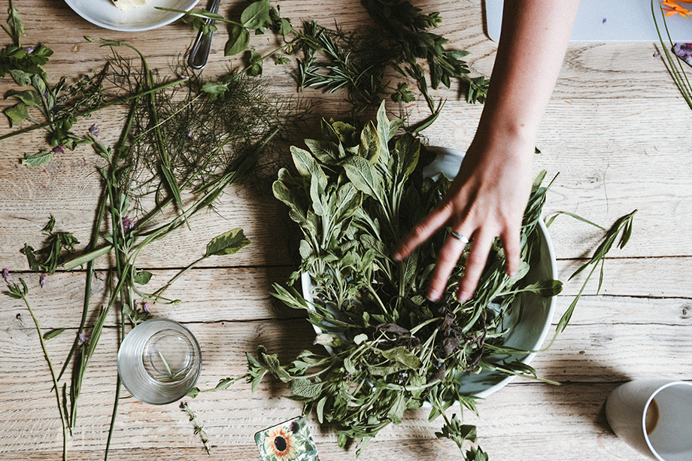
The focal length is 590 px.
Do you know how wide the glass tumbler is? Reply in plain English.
A grasp on the glass tumbler requires a jaw opening of about 0.085m.
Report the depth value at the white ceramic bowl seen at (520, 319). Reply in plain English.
Relative to the camera, the white ceramic bowl seen at (520, 319) sits at a depth of 0.555m.
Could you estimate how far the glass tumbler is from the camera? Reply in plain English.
Seen from the camera, the glass tumbler lies at a depth of 0.600m.
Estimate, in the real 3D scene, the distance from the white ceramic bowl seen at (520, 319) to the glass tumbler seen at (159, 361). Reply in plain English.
Taking depth into account, the white ceramic bowl seen at (520, 319) and the glass tumbler seen at (159, 361) are 0.361m apart.
